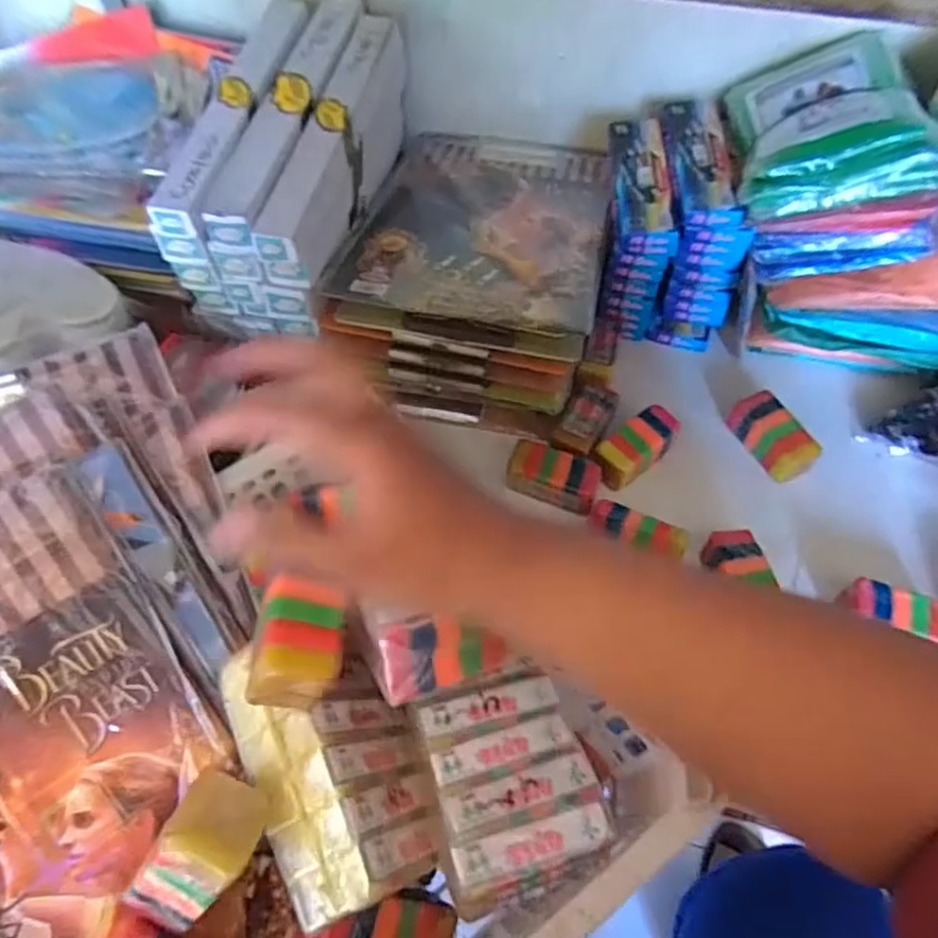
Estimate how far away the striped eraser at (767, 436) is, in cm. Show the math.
Opposite edges: (739, 400), (804, 472)
Actual span ~ 9.0 cm
Span in the image = sqrt((804 - 739)**2 + (472 - 400)**2) = 97 px
Focal length ~ 660 px
Depth = focal length * actual span / span in the image = 660 * 9.0 / 97 = 61.2 cm
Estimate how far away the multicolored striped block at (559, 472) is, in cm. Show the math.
Opposite edges: (508, 461), (598, 491)
Actual span ~ 8.4 cm
Span in the image = sqrt((598 - 508)**2 + (491 - 461)**2) = 95 px
Depth = focal length * actual span / span in the image = 660 * 8.4 / 95 = 58.4 cm
